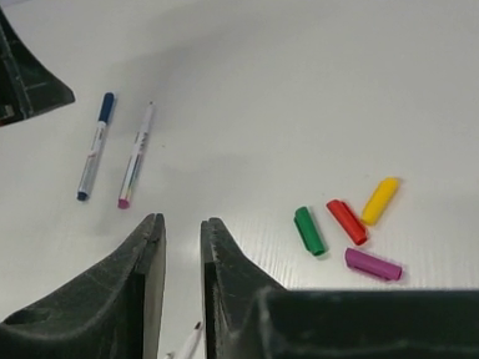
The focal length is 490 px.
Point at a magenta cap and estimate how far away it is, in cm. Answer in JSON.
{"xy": [388, 271], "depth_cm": 35.3}
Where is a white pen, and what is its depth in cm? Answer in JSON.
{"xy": [134, 167], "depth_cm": 51.9}
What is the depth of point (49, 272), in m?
0.50
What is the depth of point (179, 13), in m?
0.63
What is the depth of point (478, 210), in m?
0.35
